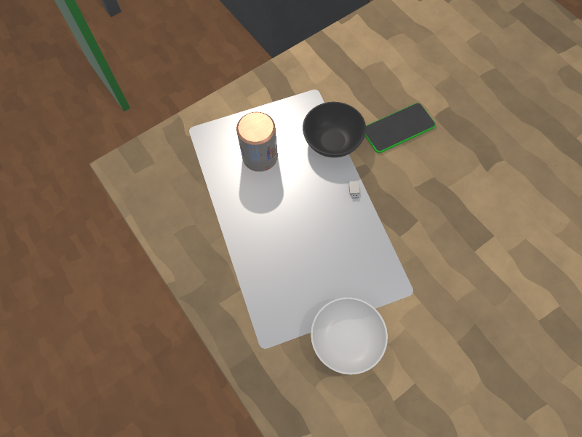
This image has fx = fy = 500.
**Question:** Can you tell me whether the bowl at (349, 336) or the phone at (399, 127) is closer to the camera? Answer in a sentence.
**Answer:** The bowl is in front.

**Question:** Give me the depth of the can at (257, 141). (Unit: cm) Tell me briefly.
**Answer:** Looks like 93.9cm.

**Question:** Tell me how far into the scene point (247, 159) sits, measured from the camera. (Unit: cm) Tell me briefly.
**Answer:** Estimated at 100.3cm.

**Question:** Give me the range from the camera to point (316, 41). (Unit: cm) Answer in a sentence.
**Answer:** It's about 117.7cm away.

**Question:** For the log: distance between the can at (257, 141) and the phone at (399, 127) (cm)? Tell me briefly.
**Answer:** About 32.0cm, straight-line.

